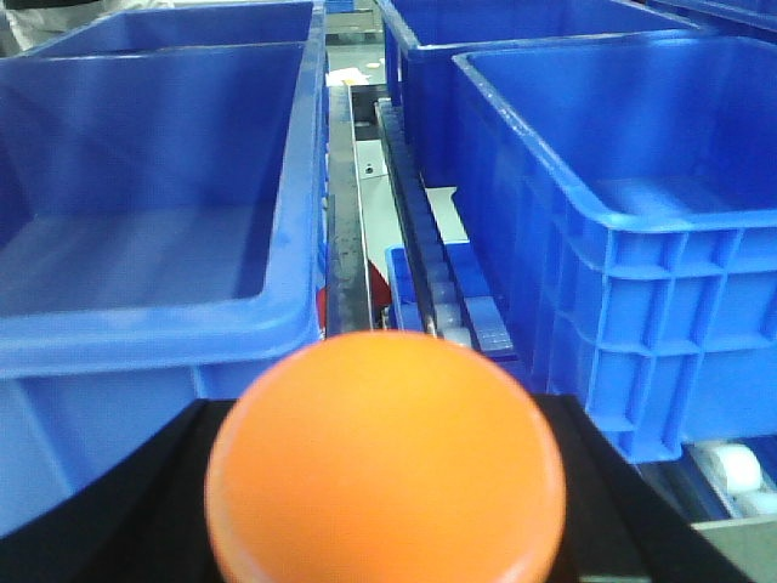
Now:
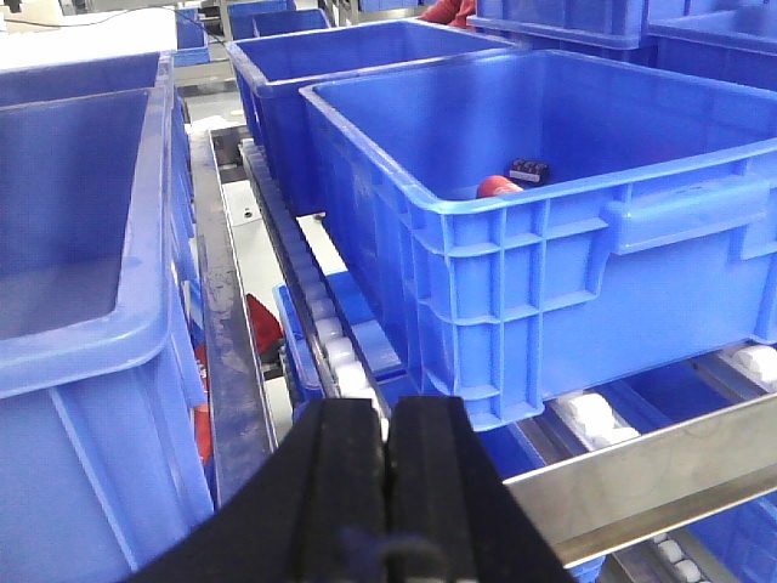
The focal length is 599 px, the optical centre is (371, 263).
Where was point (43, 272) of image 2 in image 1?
[182, 212]
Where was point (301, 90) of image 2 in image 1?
[455, 58]
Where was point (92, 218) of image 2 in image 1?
[233, 165]
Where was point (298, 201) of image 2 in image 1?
[429, 171]
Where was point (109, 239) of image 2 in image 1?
[245, 188]
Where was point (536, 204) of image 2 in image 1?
[724, 232]
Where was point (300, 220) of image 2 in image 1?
[429, 191]
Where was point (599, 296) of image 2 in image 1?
[773, 344]
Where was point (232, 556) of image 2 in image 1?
on the gripper
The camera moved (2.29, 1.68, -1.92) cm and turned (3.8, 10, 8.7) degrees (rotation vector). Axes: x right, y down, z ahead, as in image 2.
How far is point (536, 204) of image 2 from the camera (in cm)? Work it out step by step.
In image 1: (724, 232)
Lens distortion: small
Corrected for the turn = (724, 232) rotated by (-3.8, -10, -8.7) degrees = (590, 231)
Shift in x = 590 - 536 = 54 px
Pixels from centre = 590 - 371 = 219 px
Depth = (focal length * move right - pixels from centre * move ahead) / shift = (599 * 2.29 - 219 * (-1.92)) / 54 = (1371.71 - (-420.48)) / 54 = 1792.19 / 54 = 33.2 cm
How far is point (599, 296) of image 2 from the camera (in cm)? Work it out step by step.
In image 1: (773, 344)
Lens distortion: small
Corrected for the turn = (773, 344) rotated by (-3.8, -10, -8.7) degrees = (648, 326)
Shift in x = 648 - 599 = 49 px
Pixels from centre = 648 - 371 = 277 px
Depth = (focal length * move right - pixels from centre * move ahead) / shift = (599 * 2.29 - 277 * (-1.92)) / 49 = (1371.71 - (-531.84)) / 49 = 1903.55 / 49 = 38.8 cm
